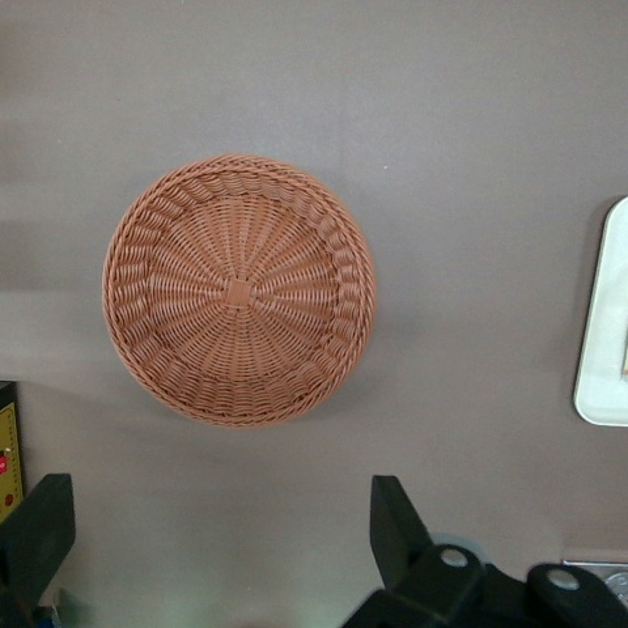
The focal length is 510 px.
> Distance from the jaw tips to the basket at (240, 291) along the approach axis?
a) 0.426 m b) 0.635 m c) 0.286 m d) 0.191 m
a) 0.426 m
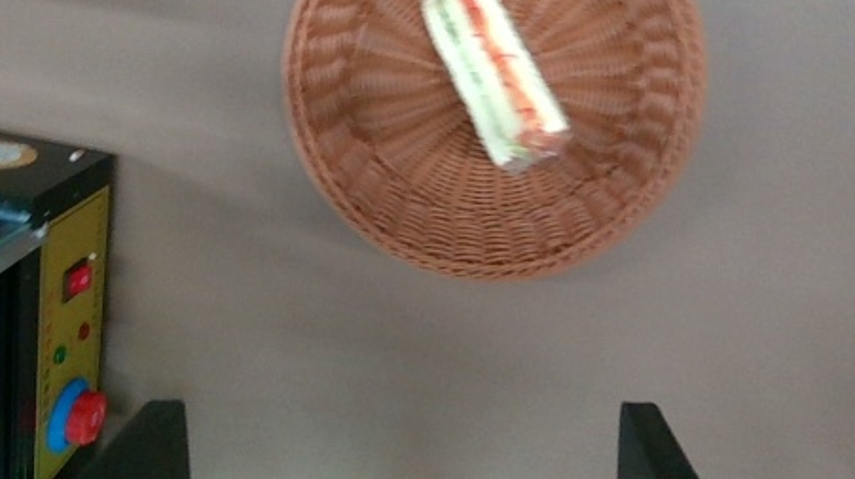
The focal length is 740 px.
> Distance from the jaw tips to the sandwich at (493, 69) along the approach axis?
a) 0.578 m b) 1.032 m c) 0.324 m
c) 0.324 m
